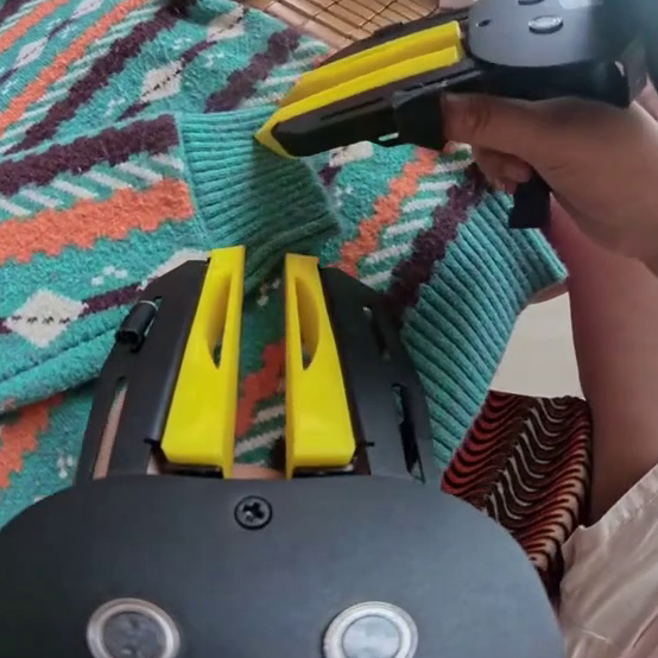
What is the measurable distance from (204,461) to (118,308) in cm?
13.2

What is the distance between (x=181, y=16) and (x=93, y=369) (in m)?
0.29

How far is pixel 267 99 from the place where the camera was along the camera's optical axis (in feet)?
0.67

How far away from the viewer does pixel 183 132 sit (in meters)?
0.17

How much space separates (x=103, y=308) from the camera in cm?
15.5

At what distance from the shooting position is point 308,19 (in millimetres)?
234

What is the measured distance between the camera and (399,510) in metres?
0.06

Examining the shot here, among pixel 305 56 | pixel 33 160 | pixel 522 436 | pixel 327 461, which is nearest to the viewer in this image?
pixel 327 461

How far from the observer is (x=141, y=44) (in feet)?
0.56

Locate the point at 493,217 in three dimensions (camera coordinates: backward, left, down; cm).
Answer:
(-23.3, -12.7, -7.7)

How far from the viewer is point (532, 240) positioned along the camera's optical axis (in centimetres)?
23.8

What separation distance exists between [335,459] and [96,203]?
0.632 ft

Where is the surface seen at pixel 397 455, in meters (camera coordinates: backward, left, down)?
(-0.072, -0.015, 0.028)

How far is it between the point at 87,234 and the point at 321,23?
0.29m

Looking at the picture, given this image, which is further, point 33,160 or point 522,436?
point 522,436

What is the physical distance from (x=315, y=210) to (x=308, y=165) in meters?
0.03

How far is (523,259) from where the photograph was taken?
241 millimetres

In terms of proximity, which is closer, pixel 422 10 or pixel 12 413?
pixel 12 413

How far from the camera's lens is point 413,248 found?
0.21 metres

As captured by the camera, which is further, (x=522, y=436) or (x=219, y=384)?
(x=522, y=436)

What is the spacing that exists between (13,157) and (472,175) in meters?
0.34

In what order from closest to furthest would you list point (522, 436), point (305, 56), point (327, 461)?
1. point (327, 461)
2. point (305, 56)
3. point (522, 436)

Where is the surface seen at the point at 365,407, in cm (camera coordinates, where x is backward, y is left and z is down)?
(-7.8, -0.9, 1.8)
